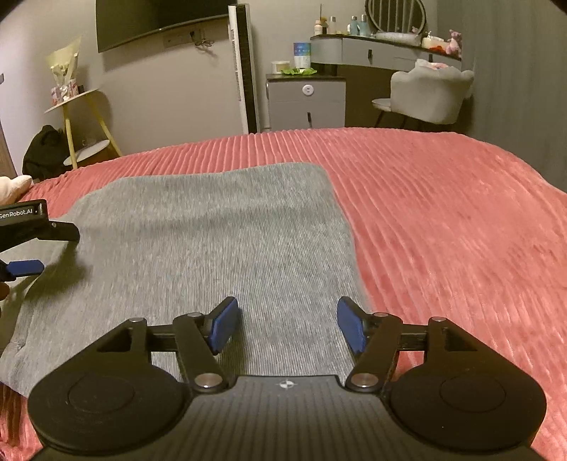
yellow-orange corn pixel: no yellow-orange corn in view
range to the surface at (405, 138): 473mm
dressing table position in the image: (383, 46)
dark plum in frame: N
